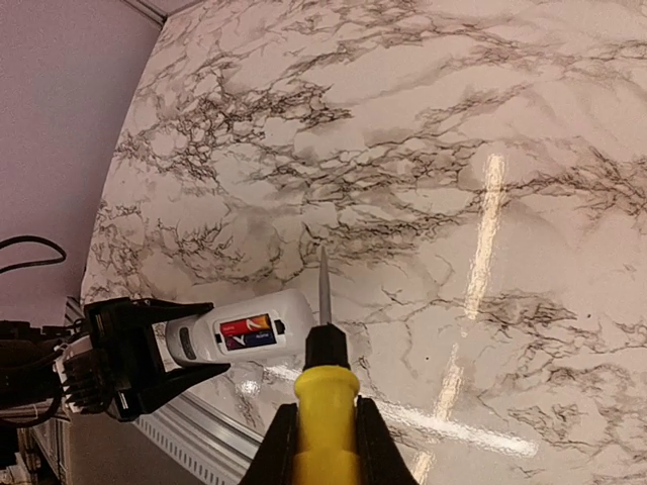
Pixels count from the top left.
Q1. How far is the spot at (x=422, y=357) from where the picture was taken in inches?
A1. 11.7

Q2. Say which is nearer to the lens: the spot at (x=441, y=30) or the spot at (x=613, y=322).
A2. spot at (x=613, y=322)

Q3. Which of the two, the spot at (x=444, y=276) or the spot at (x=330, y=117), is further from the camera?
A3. spot at (x=330, y=117)

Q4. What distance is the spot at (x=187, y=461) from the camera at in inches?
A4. 16.1

